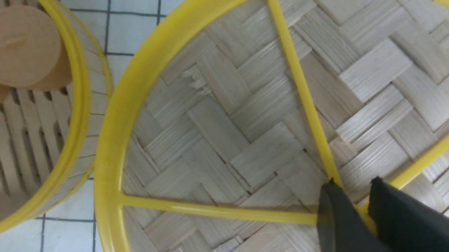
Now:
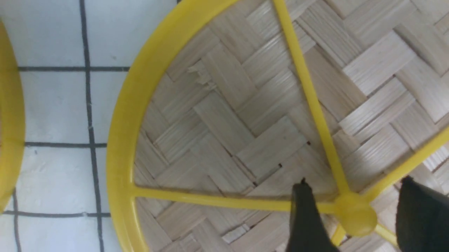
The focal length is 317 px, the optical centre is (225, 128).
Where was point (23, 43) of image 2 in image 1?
hidden
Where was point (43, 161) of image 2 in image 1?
hidden
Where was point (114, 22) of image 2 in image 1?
hidden
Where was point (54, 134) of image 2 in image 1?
hidden
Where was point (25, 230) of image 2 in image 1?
hidden
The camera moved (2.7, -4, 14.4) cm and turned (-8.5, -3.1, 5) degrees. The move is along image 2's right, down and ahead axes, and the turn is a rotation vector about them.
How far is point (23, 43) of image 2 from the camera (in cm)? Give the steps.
In image 1: hidden, so can't triangulate
Depth ~ 18.2 cm
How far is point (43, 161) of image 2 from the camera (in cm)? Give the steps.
In image 1: hidden, so can't triangulate
Depth ~ 19.3 cm
